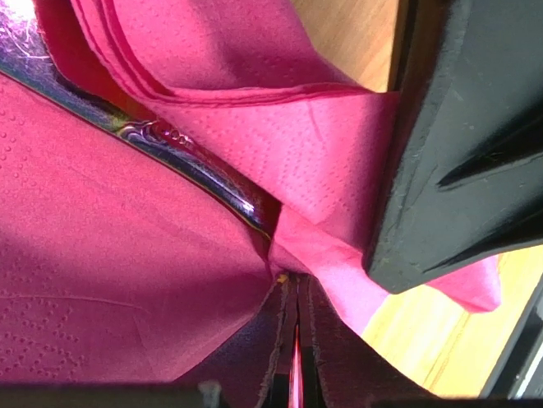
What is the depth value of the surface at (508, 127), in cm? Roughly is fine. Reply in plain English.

From the viewpoint of this photo, the surface at (508, 127) is 9 centimeters away.

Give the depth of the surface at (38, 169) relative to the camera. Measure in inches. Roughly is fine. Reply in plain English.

Looking through the camera, the surface at (38, 169) is about 4 inches away.

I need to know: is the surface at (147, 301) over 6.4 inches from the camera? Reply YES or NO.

NO.

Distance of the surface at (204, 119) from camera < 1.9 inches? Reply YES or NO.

NO.

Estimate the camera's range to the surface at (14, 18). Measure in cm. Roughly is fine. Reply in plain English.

Looking through the camera, the surface at (14, 18) is about 9 centimeters away.

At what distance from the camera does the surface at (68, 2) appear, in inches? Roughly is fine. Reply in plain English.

Relative to the camera, the surface at (68, 2) sits at a depth of 4 inches.

